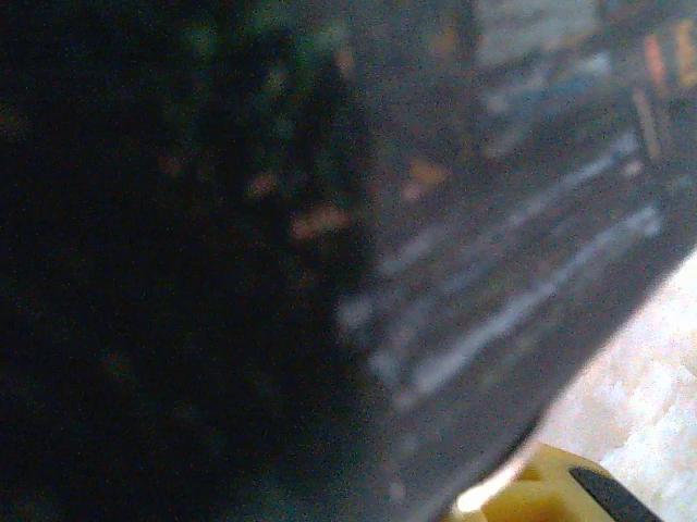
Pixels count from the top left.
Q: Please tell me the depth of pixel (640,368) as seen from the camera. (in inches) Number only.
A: 8
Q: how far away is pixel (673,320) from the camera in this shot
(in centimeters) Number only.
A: 22
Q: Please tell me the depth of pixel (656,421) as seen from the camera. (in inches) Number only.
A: 8
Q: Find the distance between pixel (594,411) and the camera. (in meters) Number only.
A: 0.18
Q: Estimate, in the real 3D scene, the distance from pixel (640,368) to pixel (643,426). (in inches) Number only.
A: 1
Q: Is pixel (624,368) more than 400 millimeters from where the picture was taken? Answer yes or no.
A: no
